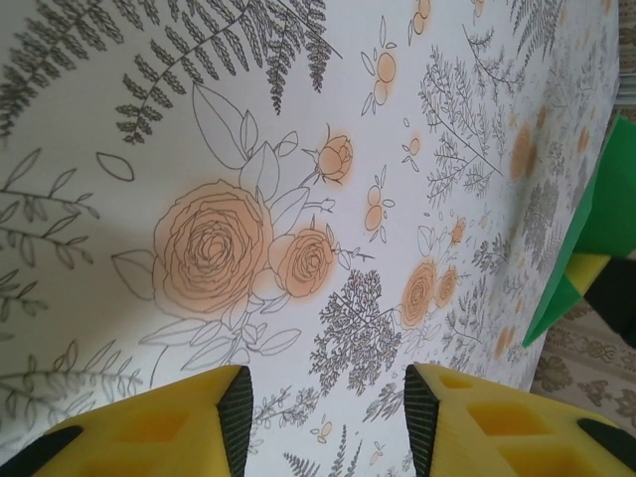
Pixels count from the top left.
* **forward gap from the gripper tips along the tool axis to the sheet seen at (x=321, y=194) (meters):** 0.065
